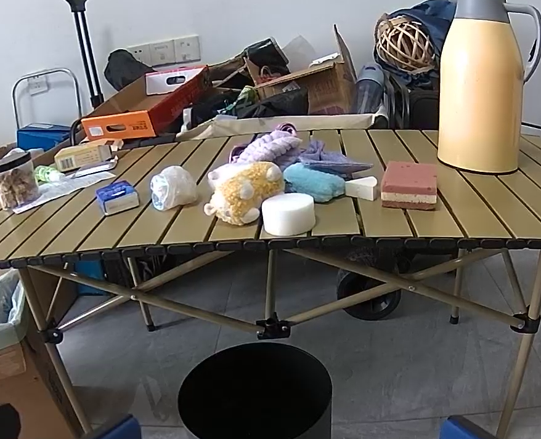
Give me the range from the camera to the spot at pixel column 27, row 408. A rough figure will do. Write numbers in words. Thirty inches
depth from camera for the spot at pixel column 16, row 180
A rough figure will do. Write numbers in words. Thirty-one inches
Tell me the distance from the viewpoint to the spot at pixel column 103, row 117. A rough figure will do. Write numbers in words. Forty-four inches
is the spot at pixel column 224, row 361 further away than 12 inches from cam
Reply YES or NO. YES
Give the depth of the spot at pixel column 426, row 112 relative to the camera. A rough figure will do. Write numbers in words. Thirty-nine inches
